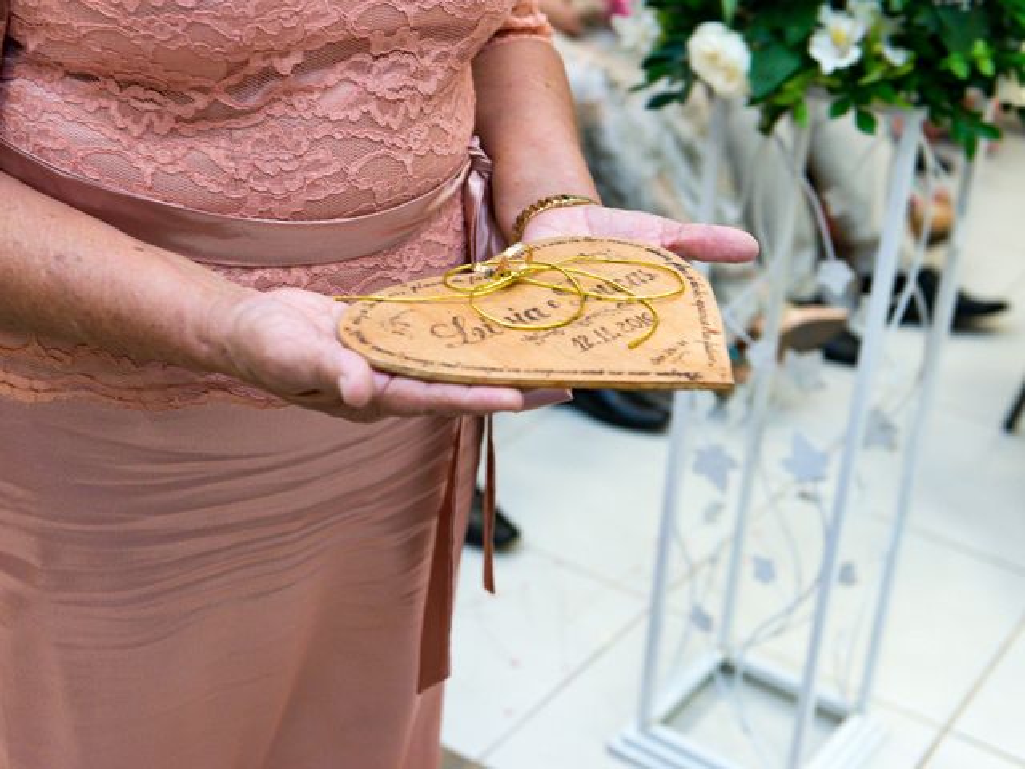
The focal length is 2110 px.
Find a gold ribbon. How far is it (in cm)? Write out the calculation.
Location: (532, 273)
Opposite edges: (337, 298), (686, 289)
Size in pixels = √((686 - 337)² + (298 - 289)²) = 349 px
True size ≈ 18.3 cm
Depth = focal length · true size / size in pixels = 2110 · 18.3 / 349 = 110.6 cm
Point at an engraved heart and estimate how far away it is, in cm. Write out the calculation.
Location: (548, 305)
Opposite edges: (340, 330), (721, 321)
Size in pixels = √((721 - 340)² + (330 - 321)²) = 381 px
True size ≈ 18.8 cm
Depth = focal length · true size / size in pixels = 2110 · 18.8 / 381 = 104.1 cm
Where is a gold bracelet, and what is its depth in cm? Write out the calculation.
Location: (545, 207)
Opposite edges: (513, 225), (588, 197)
Size in pixels = √((588 - 513)² + (225 - 197)²) = 80 px
True size ≈ 4.5 cm
Depth = focal length · true size / size in pixels = 2110 · 4.5 / 80 = 118.7 cm
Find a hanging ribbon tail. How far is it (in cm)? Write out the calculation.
Location: (447, 515)
Opposite edges: (438, 683), (476, 140)
Size in pixels = √((476 - 438)² + (683 - 140)²) = 544 px
True size ≈ 31.9 cm
Depth = focal length · true size / size in pixels = 2110 · 31.9 / 544 = 123.7 cm
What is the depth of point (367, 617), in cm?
122.8
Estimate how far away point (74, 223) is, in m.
1.021
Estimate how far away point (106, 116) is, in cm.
103.1
